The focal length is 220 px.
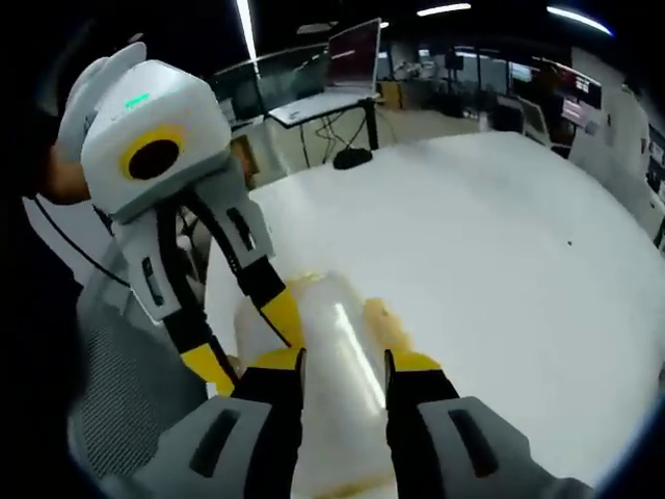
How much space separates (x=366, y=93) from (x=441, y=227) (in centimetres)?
43.4

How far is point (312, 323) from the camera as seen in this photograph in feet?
0.770

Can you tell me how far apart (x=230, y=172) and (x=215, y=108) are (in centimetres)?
4.9

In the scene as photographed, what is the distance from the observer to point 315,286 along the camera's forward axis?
0.269 m

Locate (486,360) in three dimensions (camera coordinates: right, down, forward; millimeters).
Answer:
(146, 108, 166)

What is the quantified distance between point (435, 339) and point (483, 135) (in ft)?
2.567

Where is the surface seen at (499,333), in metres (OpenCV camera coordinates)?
(0.170, 0.087, 0.180)

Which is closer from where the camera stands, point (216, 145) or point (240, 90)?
point (216, 145)

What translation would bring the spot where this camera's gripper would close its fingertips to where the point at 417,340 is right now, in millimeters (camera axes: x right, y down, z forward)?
(66, 33, 72)

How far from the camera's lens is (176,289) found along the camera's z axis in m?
0.097

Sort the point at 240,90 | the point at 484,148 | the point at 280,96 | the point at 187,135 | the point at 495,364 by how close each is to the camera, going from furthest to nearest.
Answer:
the point at 280,96
the point at 240,90
the point at 484,148
the point at 495,364
the point at 187,135

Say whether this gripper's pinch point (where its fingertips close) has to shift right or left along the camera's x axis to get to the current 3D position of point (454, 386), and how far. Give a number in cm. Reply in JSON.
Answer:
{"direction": "right", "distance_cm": 9.5}

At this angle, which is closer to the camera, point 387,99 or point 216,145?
point 216,145

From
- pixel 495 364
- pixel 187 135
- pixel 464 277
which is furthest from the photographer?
pixel 464 277

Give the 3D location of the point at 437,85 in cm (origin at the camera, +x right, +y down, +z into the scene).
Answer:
(202.8, -348.7, 328.4)

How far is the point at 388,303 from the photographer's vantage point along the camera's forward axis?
23.7 centimetres

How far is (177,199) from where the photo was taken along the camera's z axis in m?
0.101

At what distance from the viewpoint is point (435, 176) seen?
16.23 inches

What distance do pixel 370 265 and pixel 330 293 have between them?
0.204ft

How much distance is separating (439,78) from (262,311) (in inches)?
204.55

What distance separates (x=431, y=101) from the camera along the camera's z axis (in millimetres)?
3615

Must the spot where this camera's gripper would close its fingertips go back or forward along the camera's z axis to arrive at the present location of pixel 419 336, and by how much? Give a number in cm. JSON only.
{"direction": "forward", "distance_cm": 7.5}

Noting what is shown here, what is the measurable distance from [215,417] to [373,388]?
0.547ft

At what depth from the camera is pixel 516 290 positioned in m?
0.207

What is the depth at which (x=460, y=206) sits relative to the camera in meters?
0.331

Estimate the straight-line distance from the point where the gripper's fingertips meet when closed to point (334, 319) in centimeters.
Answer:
10.9
